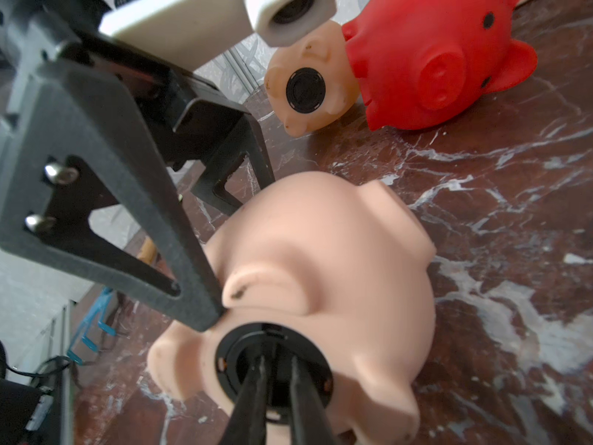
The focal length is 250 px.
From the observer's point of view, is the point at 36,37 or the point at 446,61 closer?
the point at 36,37

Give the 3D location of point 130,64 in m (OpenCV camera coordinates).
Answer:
(-0.068, -0.060, 0.097)

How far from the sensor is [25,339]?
0.489m

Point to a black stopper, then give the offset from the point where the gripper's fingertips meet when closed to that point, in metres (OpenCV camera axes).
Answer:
(305, 89), offset (0.016, -0.190, 0.190)

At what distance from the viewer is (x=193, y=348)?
9.0 cm

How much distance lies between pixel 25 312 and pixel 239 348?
0.702m

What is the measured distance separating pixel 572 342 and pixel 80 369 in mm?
477

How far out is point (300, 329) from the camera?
82 millimetres

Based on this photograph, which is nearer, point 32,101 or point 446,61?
point 32,101

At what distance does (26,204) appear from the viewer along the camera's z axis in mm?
69

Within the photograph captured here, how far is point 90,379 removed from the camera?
0.287 meters

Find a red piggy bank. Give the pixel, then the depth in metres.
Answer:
[429,65], 0.168 metres

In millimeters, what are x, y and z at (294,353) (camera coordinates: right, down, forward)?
(-1, 43, 87)

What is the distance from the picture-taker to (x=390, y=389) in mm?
79

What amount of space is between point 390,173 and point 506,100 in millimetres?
93

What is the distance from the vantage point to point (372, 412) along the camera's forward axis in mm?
83

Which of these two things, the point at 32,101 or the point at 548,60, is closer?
the point at 32,101

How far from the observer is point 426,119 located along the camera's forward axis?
206mm

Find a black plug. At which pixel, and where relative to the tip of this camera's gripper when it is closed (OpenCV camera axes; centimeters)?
[229, 358], offset (-1.8, -0.4, -0.3)

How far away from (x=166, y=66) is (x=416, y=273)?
0.440 feet
